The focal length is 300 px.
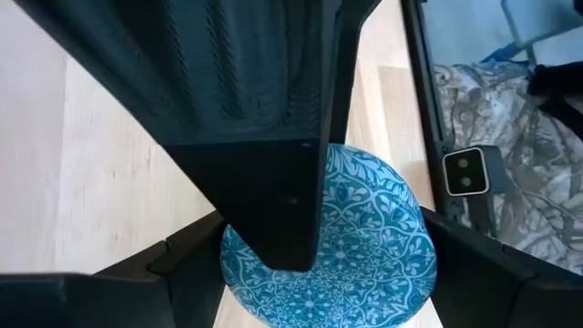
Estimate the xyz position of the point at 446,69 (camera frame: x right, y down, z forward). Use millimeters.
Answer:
(287, -183, 550)

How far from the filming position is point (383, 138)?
0.308m

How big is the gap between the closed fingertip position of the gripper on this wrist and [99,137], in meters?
0.202

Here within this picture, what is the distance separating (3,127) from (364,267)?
26.6 cm

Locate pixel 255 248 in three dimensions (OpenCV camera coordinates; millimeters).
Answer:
(-9, 19, 68)

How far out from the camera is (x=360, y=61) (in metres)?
0.321

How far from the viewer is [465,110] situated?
1.740ft

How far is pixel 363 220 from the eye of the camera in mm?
75

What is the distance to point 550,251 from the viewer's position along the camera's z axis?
1.787 ft

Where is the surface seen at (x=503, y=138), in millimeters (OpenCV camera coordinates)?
(404, -56, 564)

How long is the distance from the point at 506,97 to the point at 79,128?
690mm

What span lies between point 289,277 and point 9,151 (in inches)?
9.39

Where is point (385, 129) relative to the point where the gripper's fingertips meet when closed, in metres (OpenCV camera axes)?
(0.087, -0.058, 0.202)

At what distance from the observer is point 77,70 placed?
23.1 centimetres

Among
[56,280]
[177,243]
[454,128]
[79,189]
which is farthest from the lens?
[454,128]

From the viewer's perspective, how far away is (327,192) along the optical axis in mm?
74

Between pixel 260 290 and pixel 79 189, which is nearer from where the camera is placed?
pixel 260 290

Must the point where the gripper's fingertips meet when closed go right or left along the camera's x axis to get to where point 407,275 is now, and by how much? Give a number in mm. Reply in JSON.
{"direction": "right", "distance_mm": 20}

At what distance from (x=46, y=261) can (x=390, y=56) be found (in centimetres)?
36.5

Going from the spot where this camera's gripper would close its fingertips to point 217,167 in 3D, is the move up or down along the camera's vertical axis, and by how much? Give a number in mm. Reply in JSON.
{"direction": "up", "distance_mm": 19}

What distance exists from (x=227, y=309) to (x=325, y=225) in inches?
7.39

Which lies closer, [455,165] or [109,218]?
[109,218]

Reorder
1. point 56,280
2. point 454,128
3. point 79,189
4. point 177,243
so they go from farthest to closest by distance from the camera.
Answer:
point 454,128 → point 79,189 → point 177,243 → point 56,280

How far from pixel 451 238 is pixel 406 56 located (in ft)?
1.040

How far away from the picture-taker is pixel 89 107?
0.747 ft

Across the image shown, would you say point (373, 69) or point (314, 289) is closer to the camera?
point (314, 289)

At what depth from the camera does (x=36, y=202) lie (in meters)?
0.204
